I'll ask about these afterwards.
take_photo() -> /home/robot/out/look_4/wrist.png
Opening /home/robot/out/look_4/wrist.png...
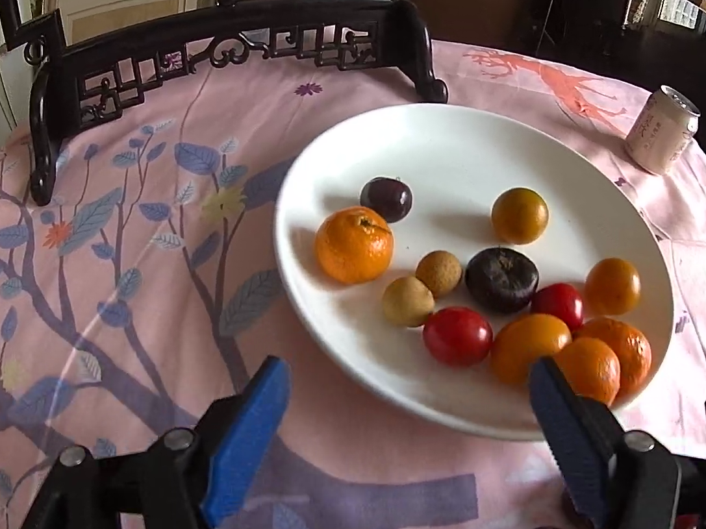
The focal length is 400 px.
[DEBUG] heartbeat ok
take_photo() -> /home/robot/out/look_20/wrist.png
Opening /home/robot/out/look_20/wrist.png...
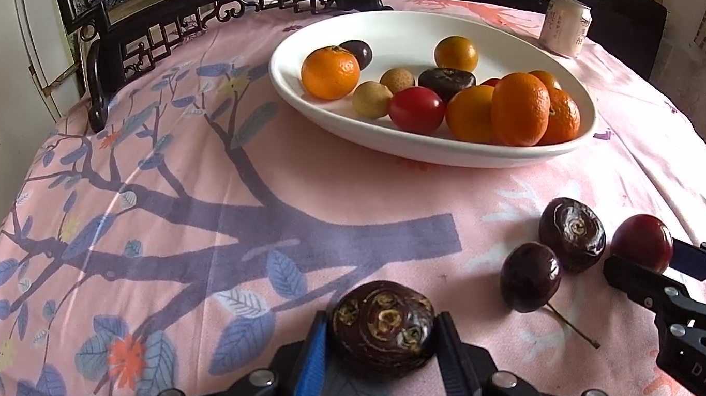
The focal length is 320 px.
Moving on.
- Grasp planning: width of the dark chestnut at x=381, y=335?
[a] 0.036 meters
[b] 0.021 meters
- a
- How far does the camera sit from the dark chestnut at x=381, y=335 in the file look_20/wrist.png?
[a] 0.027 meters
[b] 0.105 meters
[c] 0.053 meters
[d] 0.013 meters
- b
